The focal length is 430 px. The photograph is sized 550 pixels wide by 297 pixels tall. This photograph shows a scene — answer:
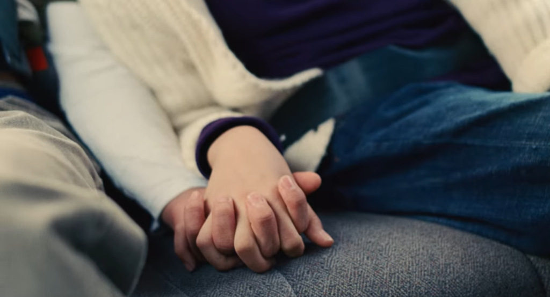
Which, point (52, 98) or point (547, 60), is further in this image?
point (52, 98)

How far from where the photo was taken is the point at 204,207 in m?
0.41

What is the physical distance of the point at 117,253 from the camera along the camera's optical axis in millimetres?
211

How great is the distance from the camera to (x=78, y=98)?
1.85ft

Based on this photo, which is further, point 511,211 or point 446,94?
point 446,94

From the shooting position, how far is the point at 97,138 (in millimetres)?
525

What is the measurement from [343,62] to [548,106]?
258mm

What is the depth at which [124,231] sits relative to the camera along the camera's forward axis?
0.21 m

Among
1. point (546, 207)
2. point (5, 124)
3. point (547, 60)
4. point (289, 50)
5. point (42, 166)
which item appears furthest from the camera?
point (289, 50)

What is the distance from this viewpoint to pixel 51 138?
0.91 ft

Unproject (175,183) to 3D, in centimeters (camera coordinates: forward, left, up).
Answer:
(49, 11, -4)

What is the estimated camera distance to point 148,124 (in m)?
0.53

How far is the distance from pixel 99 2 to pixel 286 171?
0.34m

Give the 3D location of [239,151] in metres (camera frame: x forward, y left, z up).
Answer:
(0.43, 0.04, 0.00)

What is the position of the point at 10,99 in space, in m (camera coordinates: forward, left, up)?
(0.45, 0.28, 0.05)

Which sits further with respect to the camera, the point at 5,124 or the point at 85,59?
the point at 85,59

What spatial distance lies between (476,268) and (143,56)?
1.51 feet

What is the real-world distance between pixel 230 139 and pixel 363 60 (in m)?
0.23

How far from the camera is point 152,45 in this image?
56 cm

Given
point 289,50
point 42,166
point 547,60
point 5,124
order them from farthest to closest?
point 289,50
point 547,60
point 5,124
point 42,166

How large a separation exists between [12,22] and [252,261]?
1.46 feet

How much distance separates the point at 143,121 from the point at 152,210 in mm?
116

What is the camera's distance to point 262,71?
0.59 meters
